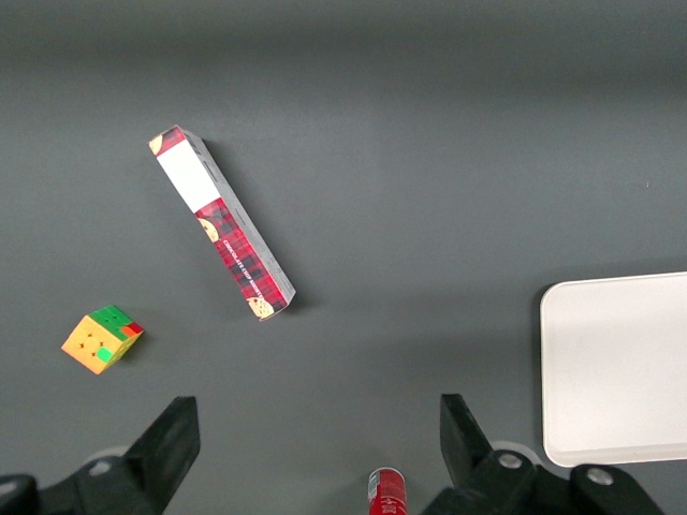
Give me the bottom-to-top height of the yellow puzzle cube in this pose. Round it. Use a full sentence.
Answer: As it sits, the yellow puzzle cube is 5 cm tall.
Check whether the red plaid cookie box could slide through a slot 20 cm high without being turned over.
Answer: Yep
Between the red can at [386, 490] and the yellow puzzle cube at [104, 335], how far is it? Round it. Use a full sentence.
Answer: The straight-line distance between the yellow puzzle cube at [104, 335] and the red can at [386, 490] is 42 cm.
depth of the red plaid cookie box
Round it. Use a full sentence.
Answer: The camera is separated from the red plaid cookie box by 46 cm.
